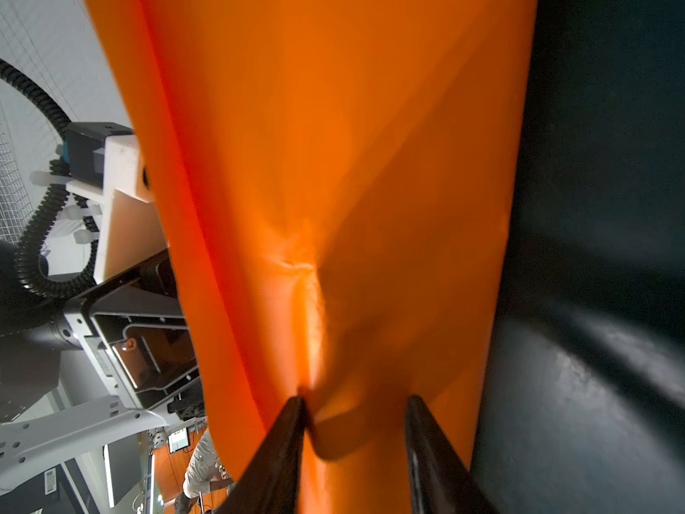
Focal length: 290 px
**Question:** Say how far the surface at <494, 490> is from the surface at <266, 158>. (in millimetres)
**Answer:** I'd say 160 millimetres.

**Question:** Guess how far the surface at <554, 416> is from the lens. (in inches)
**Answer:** 4.0 inches or so.

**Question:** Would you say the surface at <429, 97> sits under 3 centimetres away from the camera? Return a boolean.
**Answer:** False

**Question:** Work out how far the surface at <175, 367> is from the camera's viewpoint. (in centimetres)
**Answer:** It's roughly 17.3 centimetres from the lens.

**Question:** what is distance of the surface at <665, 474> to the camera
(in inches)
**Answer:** Approximately 3.1 inches.

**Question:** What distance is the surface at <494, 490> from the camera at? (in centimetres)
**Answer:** It's about 13.0 centimetres away.

